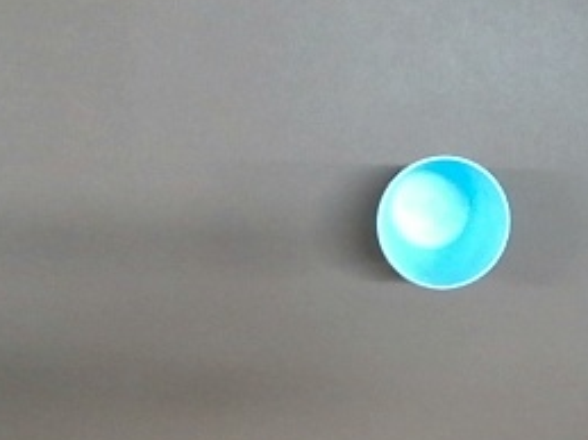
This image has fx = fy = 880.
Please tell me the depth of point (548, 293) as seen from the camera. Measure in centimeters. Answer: About 58.6 centimeters.
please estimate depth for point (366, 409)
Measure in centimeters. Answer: About 60.1 centimeters.
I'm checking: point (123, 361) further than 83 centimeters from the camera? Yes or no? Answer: No.
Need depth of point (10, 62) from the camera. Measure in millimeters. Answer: About 591 millimeters.
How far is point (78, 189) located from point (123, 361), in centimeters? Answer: About 12.1 centimeters.
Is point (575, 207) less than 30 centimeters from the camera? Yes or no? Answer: No.
